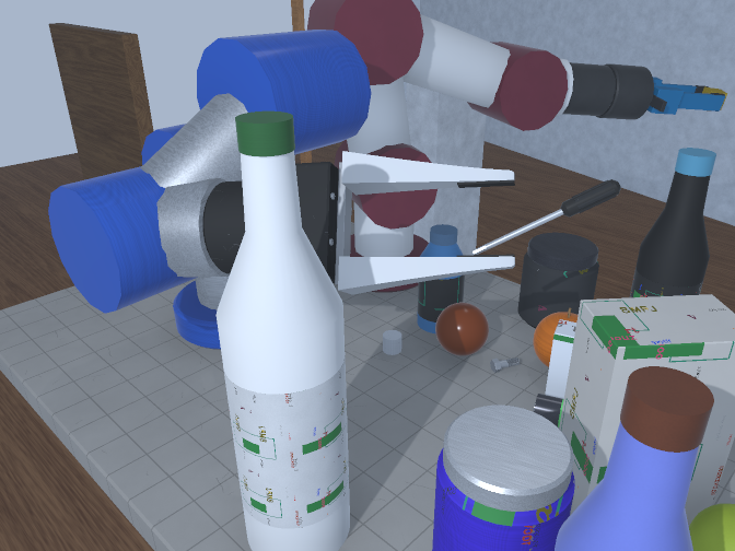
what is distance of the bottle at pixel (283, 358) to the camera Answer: 34.6 cm
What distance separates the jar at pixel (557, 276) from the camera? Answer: 65.3 cm
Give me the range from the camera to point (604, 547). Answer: 24.5 cm
